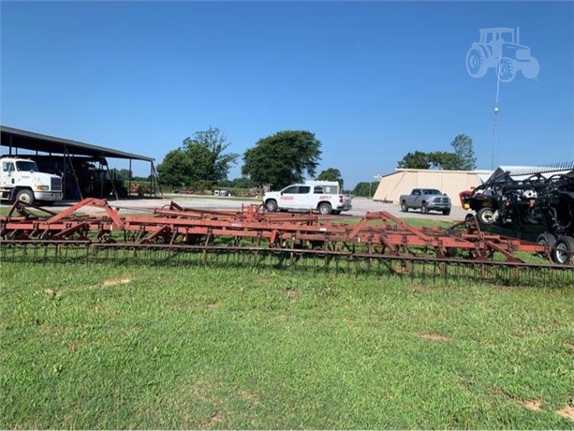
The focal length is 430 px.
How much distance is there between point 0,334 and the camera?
12.0 ft

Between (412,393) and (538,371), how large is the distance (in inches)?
46.2

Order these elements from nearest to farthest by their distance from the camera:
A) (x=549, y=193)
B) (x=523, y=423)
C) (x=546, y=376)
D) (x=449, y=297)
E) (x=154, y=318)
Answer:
1. (x=523, y=423)
2. (x=546, y=376)
3. (x=154, y=318)
4. (x=449, y=297)
5. (x=549, y=193)

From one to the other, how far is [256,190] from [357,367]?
66.1 m

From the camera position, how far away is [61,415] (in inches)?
102

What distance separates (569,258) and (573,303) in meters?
2.50

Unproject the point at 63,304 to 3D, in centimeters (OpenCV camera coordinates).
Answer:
(-234, 93, 453)

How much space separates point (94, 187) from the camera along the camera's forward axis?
31.0 metres

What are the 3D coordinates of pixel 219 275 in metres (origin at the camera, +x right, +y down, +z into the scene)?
(-0.92, 0.82, 5.89)

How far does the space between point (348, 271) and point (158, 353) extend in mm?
3462

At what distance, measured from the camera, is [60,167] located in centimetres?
2820

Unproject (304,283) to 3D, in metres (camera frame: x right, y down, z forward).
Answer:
(0.23, 0.89, 5.70)

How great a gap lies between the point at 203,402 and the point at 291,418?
0.57 metres

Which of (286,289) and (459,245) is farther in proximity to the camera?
(459,245)

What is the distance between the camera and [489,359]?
352cm

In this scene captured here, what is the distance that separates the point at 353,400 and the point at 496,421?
2.89ft

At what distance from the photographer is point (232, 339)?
3727 mm

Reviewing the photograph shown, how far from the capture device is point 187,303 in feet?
15.5

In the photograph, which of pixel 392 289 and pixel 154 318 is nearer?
pixel 154 318

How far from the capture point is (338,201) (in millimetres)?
23513

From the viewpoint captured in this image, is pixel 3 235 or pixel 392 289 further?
pixel 3 235

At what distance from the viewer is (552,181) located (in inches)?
369

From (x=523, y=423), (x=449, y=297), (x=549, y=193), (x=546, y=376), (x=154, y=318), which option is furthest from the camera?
(x=549, y=193)
